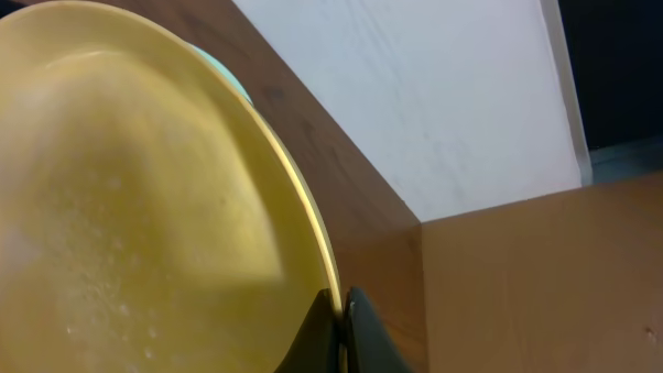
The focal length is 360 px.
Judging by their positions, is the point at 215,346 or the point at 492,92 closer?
the point at 215,346

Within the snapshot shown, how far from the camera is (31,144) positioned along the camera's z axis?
0.428 ft

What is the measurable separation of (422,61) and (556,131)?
293 millimetres

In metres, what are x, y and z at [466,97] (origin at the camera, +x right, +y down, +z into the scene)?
(0.228, -0.151, 0.601)

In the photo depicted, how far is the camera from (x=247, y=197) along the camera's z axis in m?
0.11

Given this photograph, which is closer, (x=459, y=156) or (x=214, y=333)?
(x=214, y=333)

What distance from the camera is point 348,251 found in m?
0.58

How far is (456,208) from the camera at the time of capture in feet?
2.76

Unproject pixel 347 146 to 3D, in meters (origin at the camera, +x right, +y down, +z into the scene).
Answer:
(0.031, -0.076, 0.690)

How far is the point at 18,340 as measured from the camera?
135mm

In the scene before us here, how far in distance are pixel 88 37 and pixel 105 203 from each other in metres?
0.06

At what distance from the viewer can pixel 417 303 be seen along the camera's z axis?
0.76 m

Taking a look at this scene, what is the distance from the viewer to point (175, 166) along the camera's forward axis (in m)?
0.12

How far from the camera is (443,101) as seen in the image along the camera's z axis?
0.61 metres

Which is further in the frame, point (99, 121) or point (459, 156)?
point (459, 156)

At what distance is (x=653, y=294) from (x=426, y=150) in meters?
0.43

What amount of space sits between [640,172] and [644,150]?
0.161 feet

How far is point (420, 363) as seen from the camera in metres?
0.68

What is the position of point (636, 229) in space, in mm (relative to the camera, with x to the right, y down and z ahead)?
(541, 76, 628)

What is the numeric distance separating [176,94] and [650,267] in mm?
762

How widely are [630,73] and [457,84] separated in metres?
0.28
